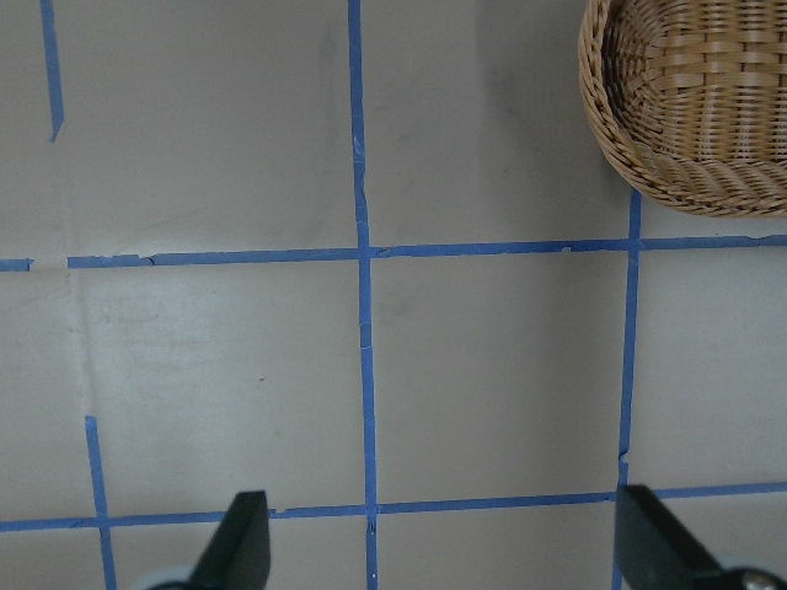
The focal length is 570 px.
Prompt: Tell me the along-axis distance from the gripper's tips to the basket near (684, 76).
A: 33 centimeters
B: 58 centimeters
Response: A

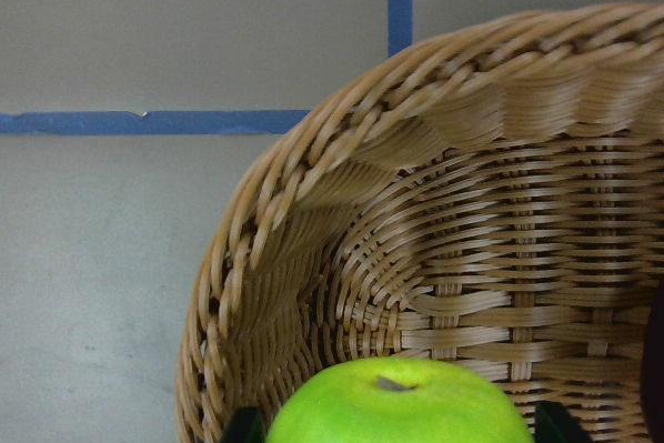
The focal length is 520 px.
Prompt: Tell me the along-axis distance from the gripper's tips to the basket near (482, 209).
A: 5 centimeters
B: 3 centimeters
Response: A

